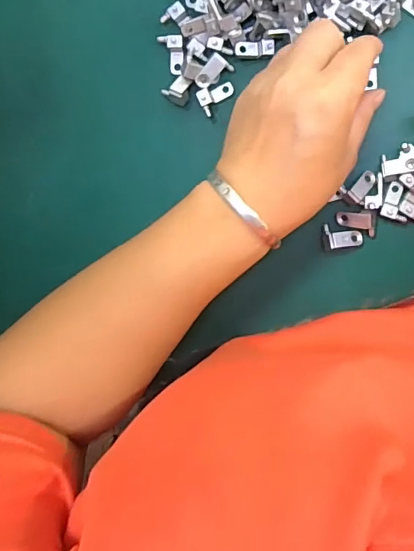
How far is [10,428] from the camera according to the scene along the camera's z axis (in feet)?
0.794

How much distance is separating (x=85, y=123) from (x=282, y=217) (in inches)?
6.48

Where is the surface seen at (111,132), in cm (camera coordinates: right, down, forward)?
(-6.5, -9.9, 32.7)

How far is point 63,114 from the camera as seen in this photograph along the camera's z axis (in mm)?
329

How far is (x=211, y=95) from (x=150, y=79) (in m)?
0.045

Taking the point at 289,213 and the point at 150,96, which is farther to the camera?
the point at 150,96

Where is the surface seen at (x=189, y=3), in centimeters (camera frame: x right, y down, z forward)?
(-1.1, -17.2, 28.7)

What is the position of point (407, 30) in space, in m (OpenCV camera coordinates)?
(0.123, -0.151, 0.267)

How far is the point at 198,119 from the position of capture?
30.6cm

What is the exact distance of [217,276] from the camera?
265 mm

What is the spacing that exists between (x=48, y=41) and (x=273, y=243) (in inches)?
8.20

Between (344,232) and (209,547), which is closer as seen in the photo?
(209,547)

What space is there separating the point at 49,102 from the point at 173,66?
9.1 cm

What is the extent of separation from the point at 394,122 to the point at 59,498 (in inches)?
10.52

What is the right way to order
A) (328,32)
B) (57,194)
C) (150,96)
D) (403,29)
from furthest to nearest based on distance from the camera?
(57,194) > (150,96) > (403,29) > (328,32)

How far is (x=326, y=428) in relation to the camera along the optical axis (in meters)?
0.205

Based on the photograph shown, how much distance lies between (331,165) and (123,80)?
0.161 meters

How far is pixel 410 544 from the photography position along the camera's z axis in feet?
0.593

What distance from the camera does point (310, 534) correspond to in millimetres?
175

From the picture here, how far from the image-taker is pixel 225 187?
0.821 feet

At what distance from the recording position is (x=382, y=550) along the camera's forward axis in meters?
0.181

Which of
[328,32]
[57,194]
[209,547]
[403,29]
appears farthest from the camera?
[57,194]

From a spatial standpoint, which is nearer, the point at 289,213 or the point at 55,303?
the point at 289,213
